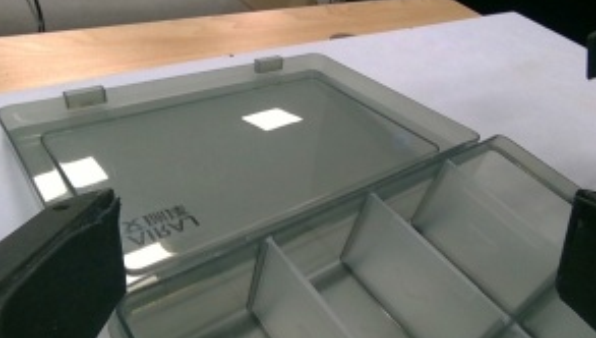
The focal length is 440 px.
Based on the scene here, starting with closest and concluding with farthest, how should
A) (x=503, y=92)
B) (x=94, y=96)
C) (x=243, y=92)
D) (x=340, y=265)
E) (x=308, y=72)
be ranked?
(x=340, y=265)
(x=94, y=96)
(x=243, y=92)
(x=308, y=72)
(x=503, y=92)

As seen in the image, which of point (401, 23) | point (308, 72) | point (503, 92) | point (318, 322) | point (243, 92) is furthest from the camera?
point (401, 23)

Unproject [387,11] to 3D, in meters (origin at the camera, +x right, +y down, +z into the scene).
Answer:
(0.100, -0.177, 0.510)

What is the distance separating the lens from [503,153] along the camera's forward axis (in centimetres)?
22.1

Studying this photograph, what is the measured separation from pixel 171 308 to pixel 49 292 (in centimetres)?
9.9

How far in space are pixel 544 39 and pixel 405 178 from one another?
0.397 metres

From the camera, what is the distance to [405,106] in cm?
26.6

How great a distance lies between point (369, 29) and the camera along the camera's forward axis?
1.507ft

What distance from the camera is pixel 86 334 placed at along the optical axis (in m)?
0.075

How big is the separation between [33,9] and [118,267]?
79.16 inches

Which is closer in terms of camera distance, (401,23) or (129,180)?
(129,180)

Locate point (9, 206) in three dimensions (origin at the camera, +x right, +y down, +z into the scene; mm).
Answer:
(-119, 16, 179)

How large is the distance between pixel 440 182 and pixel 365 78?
0.110m

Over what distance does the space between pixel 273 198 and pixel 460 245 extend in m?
0.088

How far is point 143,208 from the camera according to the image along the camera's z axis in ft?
0.617

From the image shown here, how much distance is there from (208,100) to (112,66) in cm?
9.8

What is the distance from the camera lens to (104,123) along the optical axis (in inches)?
8.93

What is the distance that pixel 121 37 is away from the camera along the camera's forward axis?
346 millimetres

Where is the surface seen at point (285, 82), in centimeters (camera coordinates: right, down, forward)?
(-0.8, -5.7, 29.9)

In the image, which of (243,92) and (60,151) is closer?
(60,151)

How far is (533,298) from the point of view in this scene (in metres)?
0.147

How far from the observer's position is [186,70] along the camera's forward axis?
0.289 meters
